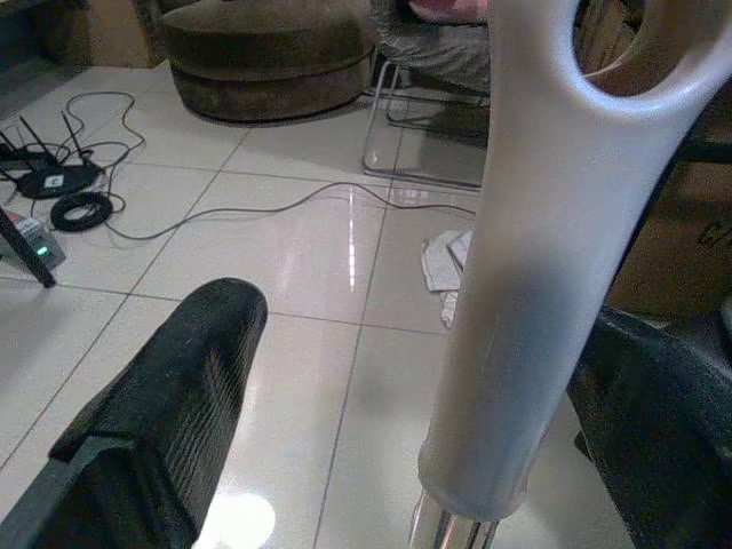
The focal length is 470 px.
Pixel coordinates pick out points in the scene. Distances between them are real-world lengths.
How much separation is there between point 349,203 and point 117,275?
0.608 m

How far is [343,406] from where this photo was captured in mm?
860

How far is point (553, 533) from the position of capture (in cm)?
70.9

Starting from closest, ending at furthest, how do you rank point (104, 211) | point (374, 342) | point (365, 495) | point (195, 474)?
point (195, 474) < point (365, 495) < point (374, 342) < point (104, 211)

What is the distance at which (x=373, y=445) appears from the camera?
81.0 centimetres

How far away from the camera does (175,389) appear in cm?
6.4

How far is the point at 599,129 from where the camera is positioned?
0.201ft

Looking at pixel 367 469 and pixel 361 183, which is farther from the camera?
pixel 361 183

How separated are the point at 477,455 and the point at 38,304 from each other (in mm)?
1183

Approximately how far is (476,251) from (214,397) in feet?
0.163

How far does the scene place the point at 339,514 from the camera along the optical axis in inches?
28.74

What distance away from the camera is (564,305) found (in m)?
0.073

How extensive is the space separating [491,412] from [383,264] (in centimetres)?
103.6

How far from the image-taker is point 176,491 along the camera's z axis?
0.209ft

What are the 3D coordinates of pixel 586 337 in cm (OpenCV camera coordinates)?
(3.5, 1.0, 7.5)

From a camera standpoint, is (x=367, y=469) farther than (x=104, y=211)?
No

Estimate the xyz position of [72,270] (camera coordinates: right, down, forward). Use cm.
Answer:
(-69.6, -1.1, 108.8)

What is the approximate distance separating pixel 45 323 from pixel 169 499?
1.127 metres

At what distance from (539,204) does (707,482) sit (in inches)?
1.74

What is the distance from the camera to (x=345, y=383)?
0.892m

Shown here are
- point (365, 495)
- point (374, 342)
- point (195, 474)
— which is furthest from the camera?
point (374, 342)

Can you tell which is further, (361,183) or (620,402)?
(361,183)

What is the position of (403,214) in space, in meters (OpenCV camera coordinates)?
(0.093, -0.164, 1.261)
